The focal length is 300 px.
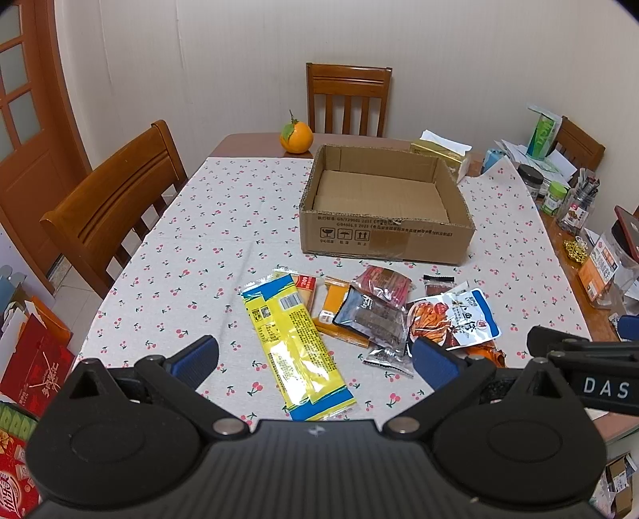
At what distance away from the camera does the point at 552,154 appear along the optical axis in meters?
1.10

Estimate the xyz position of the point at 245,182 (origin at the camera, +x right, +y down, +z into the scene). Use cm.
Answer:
(-14.8, -18.1, 59.6)

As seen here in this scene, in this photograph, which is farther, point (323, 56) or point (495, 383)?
point (323, 56)

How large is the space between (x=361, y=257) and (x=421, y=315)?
5.43 inches

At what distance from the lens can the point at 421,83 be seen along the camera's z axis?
1150mm

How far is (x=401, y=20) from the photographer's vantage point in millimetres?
939

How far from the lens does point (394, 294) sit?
344 millimetres

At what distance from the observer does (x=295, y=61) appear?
3.751 ft

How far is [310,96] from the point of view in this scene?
1.20 metres

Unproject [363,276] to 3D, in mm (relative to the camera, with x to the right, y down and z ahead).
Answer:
(58, 10, 360)

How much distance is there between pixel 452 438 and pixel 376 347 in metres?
0.29

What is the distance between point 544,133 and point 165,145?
4.792 ft

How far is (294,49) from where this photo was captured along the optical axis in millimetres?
1100

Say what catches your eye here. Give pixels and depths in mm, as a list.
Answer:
- box (383, 208): 515 mm

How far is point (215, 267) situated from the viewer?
0.43 m

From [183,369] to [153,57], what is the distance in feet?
5.68

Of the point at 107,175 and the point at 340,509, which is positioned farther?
the point at 107,175

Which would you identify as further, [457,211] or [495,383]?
[457,211]
